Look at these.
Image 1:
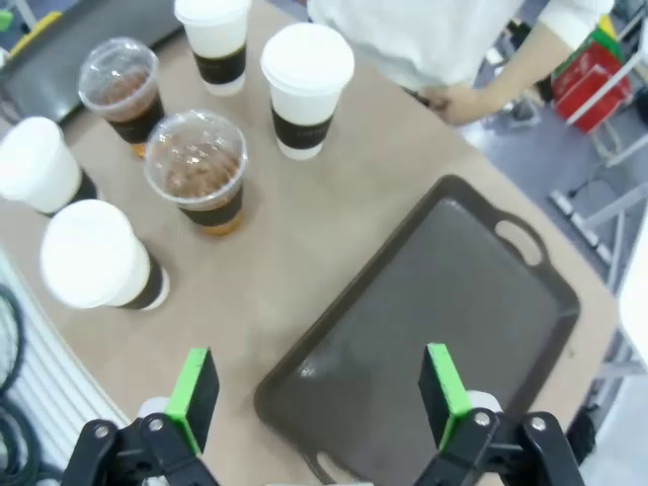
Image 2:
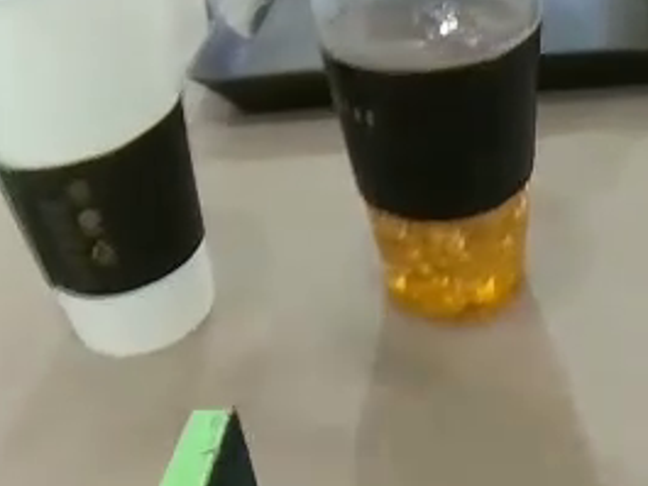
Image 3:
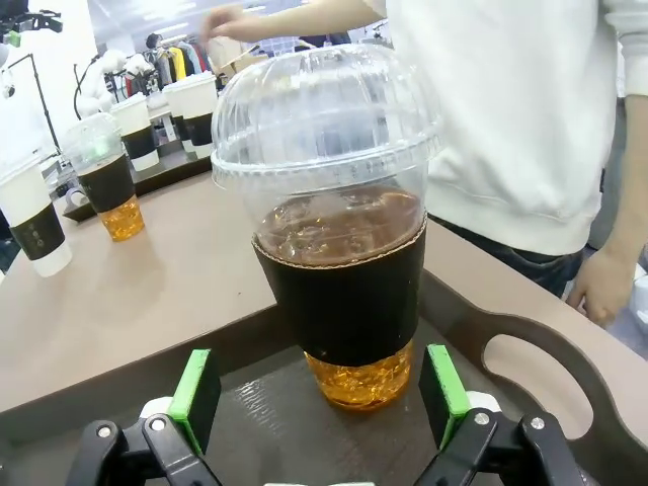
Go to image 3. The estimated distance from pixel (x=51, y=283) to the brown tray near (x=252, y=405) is 382 mm.
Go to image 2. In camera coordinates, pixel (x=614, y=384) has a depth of 291 mm.
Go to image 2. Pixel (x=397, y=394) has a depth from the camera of 307 mm.
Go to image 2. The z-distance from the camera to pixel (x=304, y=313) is 351 mm.
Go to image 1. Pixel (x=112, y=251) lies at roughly 249 mm from the camera.
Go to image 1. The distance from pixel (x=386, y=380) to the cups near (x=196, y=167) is 311 mm.
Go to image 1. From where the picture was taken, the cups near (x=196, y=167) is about 286 mm away.
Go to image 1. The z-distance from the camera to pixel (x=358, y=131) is 490 mm.
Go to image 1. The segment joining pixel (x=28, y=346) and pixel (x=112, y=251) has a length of 466 mm.
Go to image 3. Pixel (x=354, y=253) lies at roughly 128 mm from the camera.
